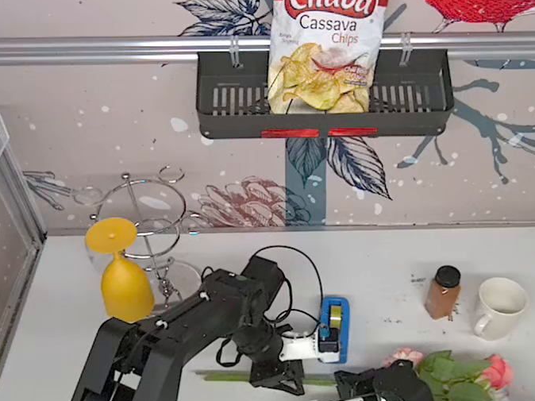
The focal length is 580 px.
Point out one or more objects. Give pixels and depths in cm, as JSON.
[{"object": "Chuba cassava chips bag", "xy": [326, 5], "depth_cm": 84.4}]
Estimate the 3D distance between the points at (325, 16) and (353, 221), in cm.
49.9
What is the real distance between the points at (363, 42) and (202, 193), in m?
0.48
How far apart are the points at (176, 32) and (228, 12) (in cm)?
9.5
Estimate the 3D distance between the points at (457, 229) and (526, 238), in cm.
14.3
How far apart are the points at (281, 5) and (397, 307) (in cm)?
56.8
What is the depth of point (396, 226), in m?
1.27
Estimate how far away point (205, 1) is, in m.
0.93
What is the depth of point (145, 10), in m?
0.92
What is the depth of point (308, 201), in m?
1.23
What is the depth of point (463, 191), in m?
1.22
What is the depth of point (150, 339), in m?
0.60
